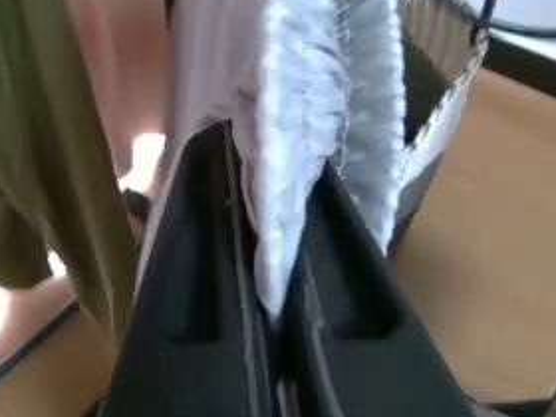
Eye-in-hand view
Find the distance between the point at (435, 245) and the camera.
~123.8 cm
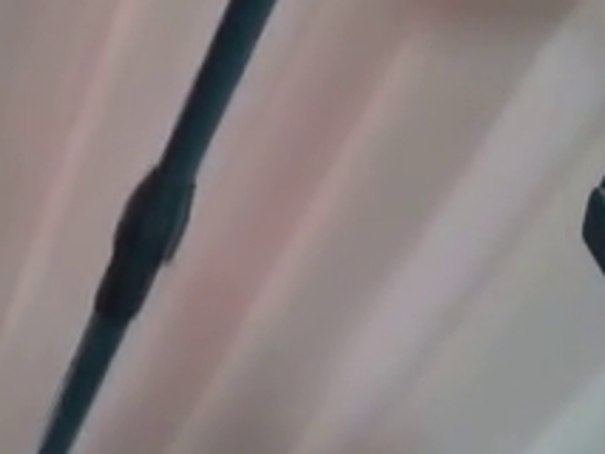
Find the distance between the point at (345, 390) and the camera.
~77.5 cm
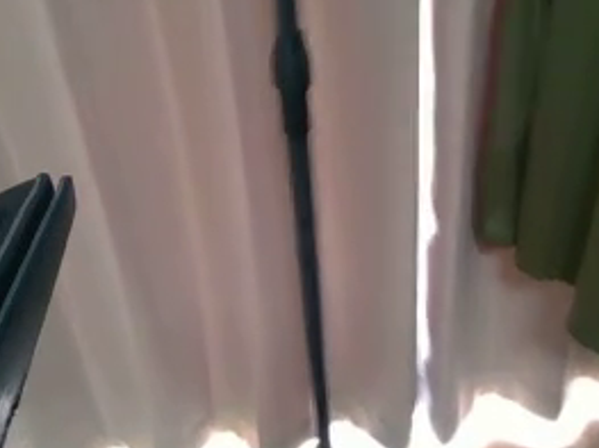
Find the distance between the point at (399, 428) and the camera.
~108.5 cm
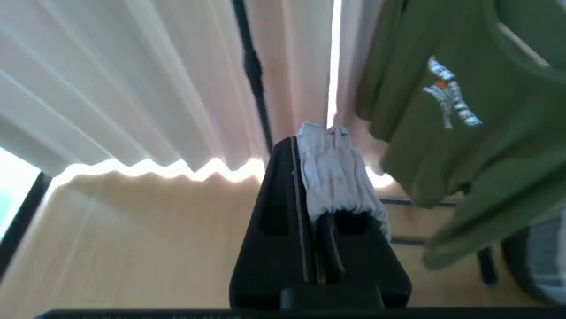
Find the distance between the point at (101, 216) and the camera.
~131.0 cm
